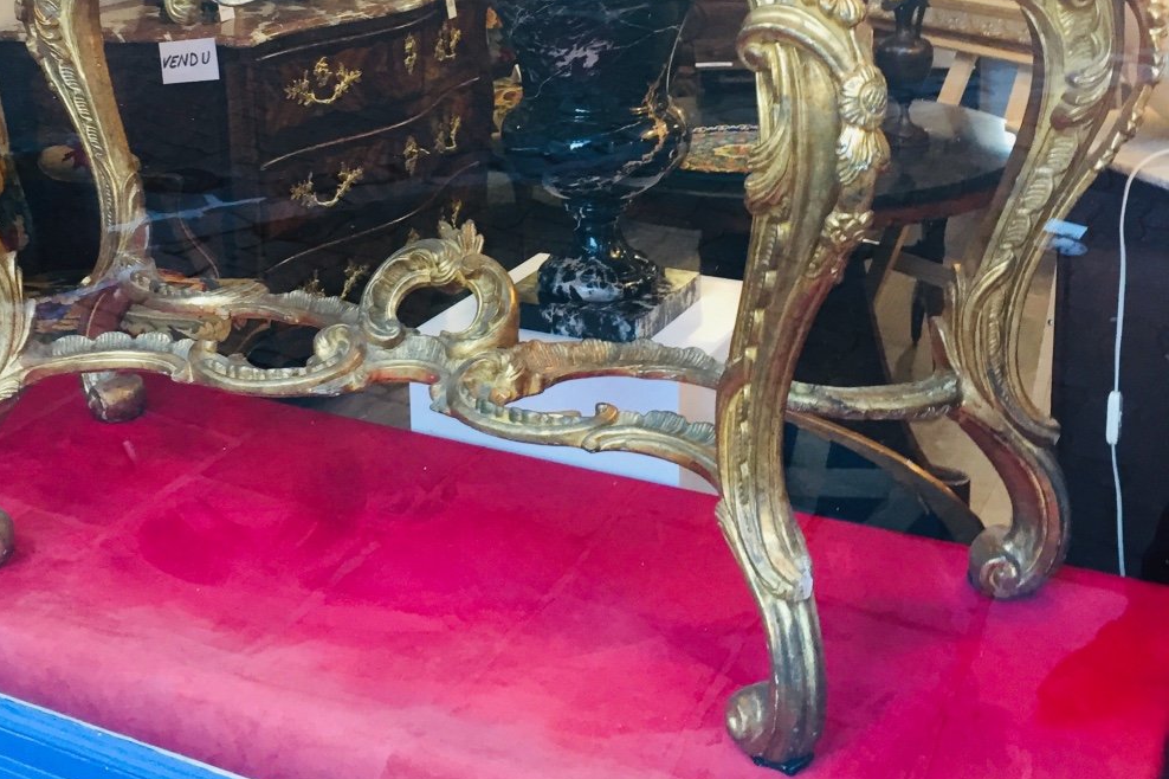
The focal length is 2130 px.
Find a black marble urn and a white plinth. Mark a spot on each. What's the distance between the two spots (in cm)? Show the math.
Black marble urn: pixel (594, 115), depth: about 277.2 cm
White plinth: pixel (608, 391), depth: about 270.4 cm
Gap in the image plane: about 34.9 cm
Depth gap = 277.2 - 270.4 = 6.8 cm
Straight-line distance = sqrt(gap in the image plane^2 + depth gap^2) = sqrt(34.9^2 + 6.8^2) = 35.6 cm
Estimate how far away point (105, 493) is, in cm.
270.2
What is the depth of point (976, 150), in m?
2.595
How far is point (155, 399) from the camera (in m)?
2.975
